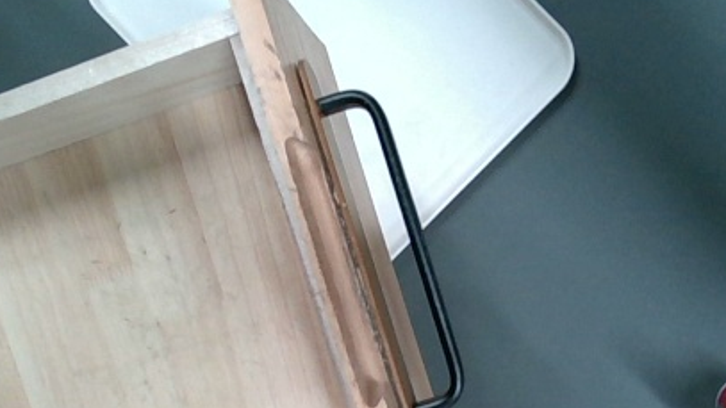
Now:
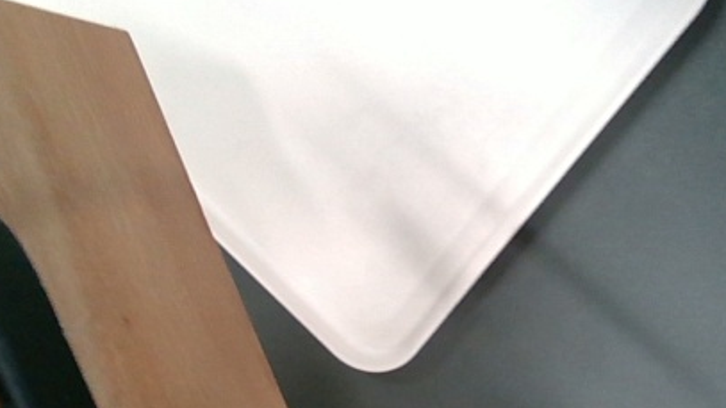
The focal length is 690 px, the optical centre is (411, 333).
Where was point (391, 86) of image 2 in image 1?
[391, 103]
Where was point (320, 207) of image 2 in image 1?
hidden
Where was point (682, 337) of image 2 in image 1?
[542, 260]
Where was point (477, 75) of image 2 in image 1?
[443, 105]
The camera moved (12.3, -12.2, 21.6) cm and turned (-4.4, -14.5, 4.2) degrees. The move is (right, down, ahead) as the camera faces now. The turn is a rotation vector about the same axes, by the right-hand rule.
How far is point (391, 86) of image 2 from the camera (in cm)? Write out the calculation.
Same point in image 1: (391, 103)
Lens distortion: small
Corrected for the turn = (391, 103) rotated by (4.4, 14.5, -4.2) degrees = (550, 32)
Disparity in x = 550 − 391 = 159 px
Pixels from centre = 550 − 411 = 139 px
Depth = (focal length × move right − pixels from centre × move ahead) / disparity = (690 × 12.3 − 139 × 21.6) / 159 = (8487 − 3002.4) / 159 = 5484.6 / 159 = 34.5 cm
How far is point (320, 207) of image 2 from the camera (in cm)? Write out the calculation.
Same point in image 1: hidden, so can't triangulate
Depth ≈ 37.3 cm
